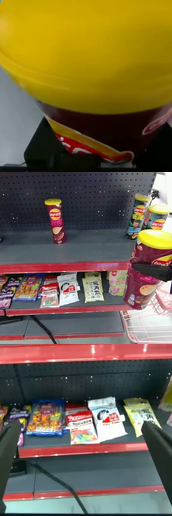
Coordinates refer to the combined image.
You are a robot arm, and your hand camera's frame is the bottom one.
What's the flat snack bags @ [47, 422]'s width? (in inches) 6.4 in, roughly.
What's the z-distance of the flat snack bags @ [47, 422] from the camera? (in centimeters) I'd say 70.1 cm.
